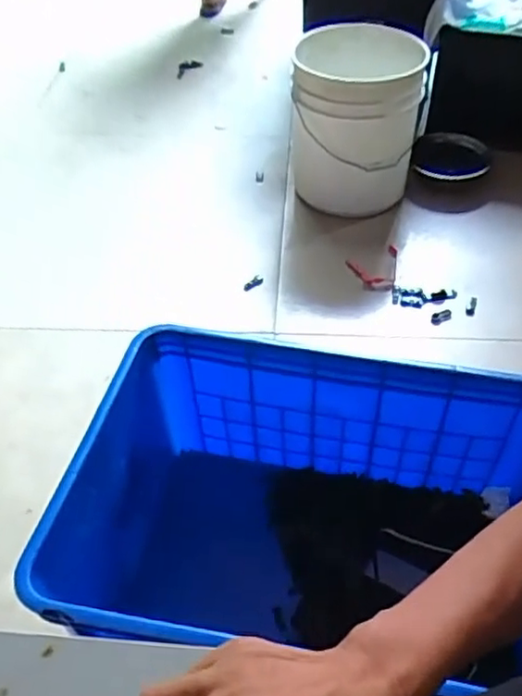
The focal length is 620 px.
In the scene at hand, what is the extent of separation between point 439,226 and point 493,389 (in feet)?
2.651

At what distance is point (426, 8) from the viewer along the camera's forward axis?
58.31 inches

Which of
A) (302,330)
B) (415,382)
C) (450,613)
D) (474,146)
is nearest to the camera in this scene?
(450,613)

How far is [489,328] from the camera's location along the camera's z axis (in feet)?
4.290

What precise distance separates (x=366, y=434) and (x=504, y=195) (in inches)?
39.09

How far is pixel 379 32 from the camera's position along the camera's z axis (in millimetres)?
1515

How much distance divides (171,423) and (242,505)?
18.8cm

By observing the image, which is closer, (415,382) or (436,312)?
(415,382)

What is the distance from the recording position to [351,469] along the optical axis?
1023mm

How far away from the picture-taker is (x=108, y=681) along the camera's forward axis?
346mm

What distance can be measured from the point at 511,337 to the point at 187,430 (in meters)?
0.713

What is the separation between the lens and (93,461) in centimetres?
77.7

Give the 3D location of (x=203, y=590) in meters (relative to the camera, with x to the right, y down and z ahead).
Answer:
(-0.085, 0.362, 0.919)

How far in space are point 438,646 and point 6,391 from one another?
1.097m

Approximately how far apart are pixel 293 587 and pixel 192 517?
190 millimetres

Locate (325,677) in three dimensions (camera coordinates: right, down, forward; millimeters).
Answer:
(32, 161, 295)

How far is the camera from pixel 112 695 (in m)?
0.341

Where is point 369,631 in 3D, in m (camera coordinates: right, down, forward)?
(0.059, 0.153, 0.325)

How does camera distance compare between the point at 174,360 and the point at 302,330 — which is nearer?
the point at 174,360

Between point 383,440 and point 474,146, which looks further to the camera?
point 474,146

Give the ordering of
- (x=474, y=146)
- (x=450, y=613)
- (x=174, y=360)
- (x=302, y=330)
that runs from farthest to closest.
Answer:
1. (x=474, y=146)
2. (x=302, y=330)
3. (x=174, y=360)
4. (x=450, y=613)

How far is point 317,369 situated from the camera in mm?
858

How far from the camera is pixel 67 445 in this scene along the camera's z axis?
1109mm
